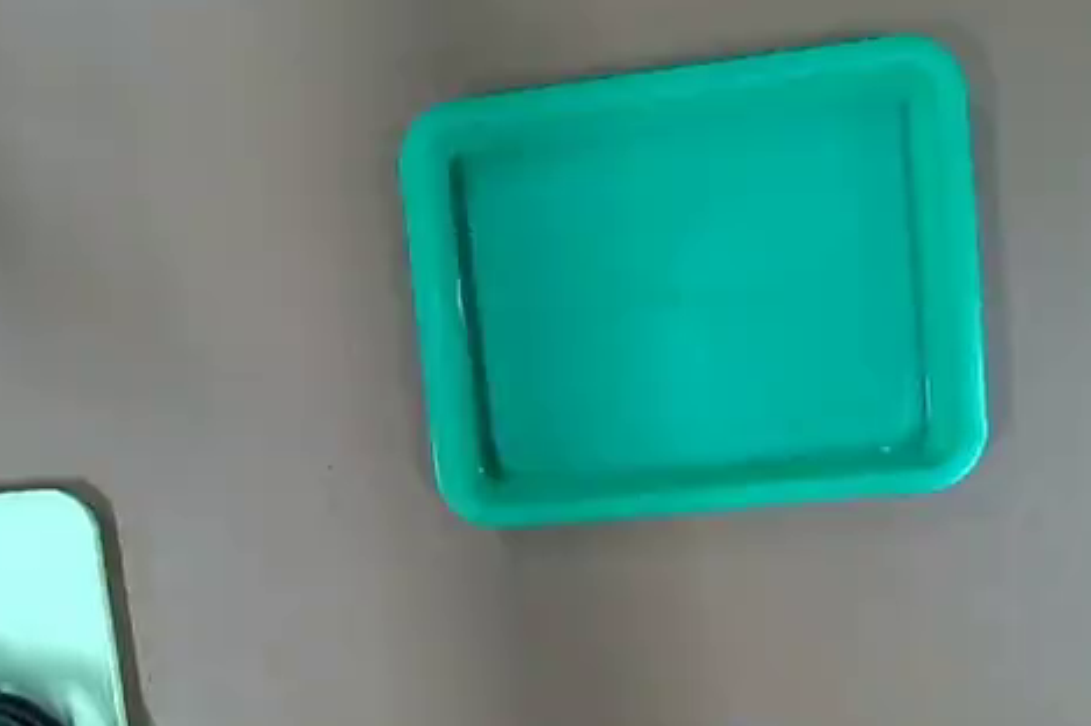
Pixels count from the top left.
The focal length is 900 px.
Question: will need to grip the green tray, how wide is it
Answer: Around 341 millimetres

Question: Estimate how far from the lens the green tray is.
Answer: Around 567 millimetres

